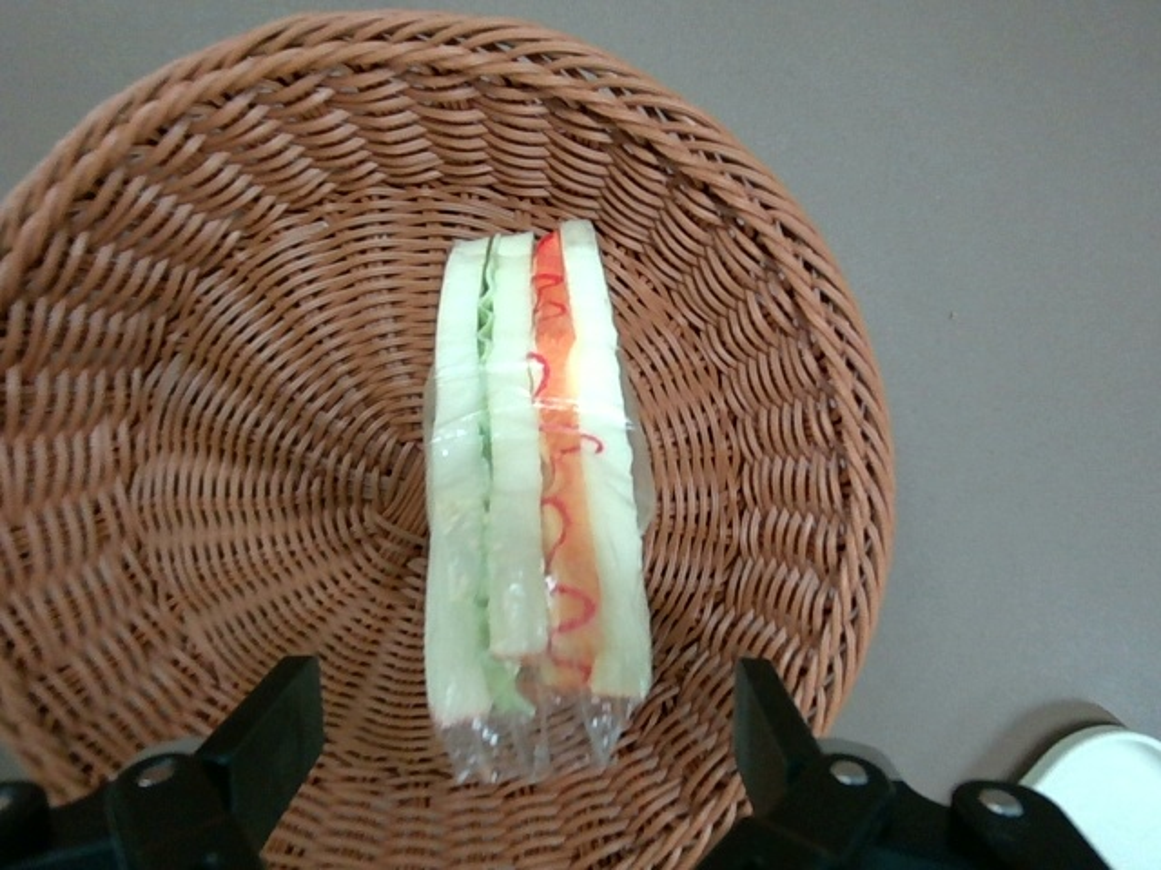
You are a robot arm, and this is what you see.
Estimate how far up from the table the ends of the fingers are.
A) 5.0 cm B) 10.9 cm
B)
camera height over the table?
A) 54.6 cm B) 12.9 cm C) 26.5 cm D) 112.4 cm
C)
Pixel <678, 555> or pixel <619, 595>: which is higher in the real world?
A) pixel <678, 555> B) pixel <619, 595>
B)
